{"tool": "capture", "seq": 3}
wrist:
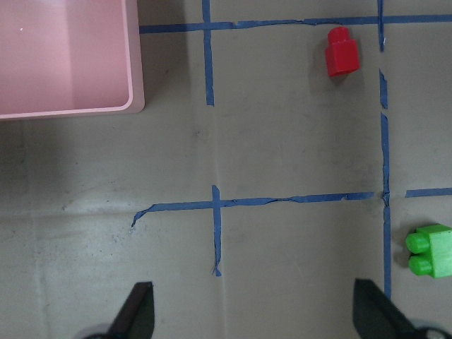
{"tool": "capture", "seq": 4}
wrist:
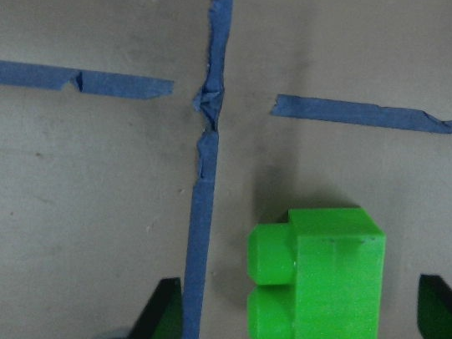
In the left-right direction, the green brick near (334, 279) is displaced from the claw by 15 millimetres to the right.
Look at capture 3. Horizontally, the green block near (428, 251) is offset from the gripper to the right.
